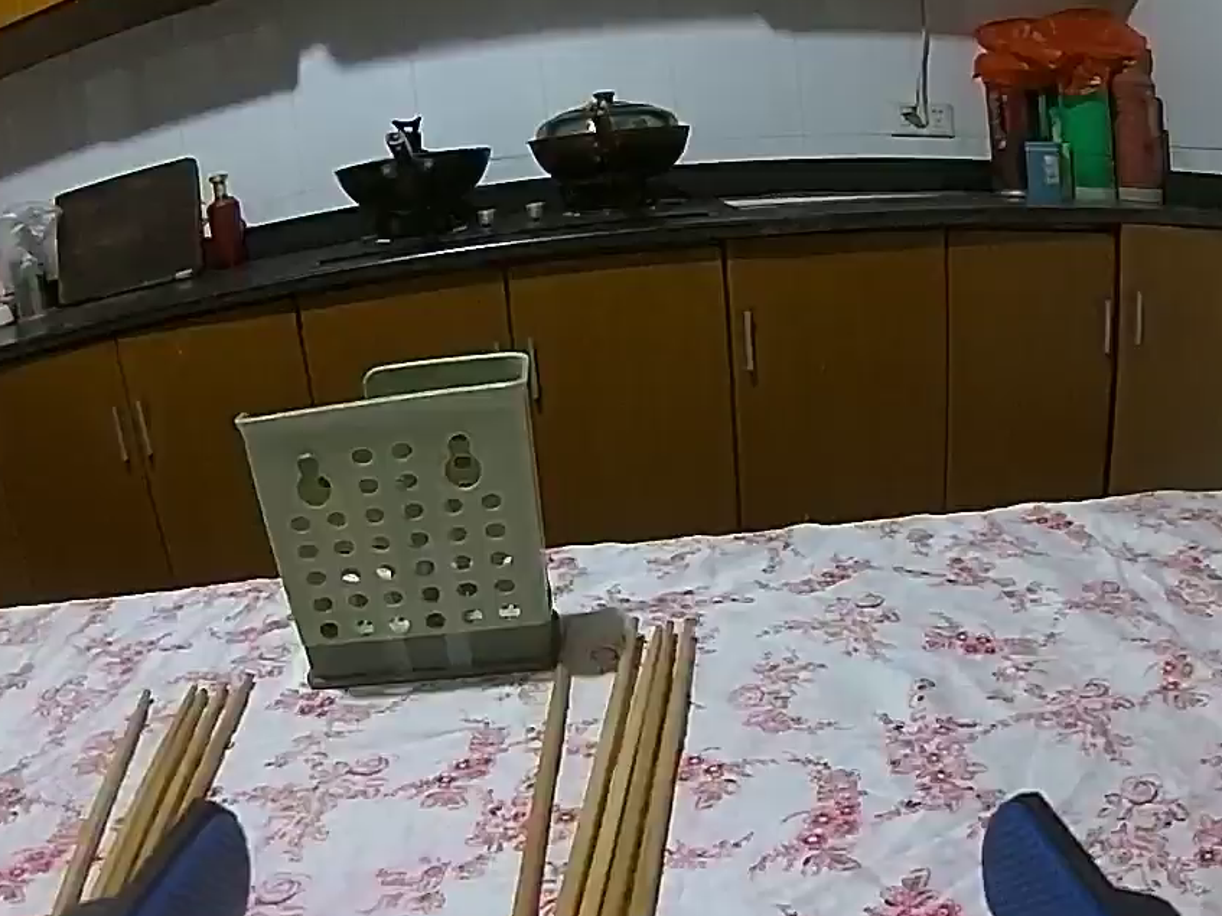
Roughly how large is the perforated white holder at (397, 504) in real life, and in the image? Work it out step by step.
Actual size ~ 15.6 cm
Opposite edges: (379, 368), (412, 678)
Apparent size = sqrt((412 - 379)**2 + (678 - 368)**2) = 312 px
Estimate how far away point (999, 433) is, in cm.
162.3
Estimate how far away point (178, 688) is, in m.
0.44
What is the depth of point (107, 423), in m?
1.52
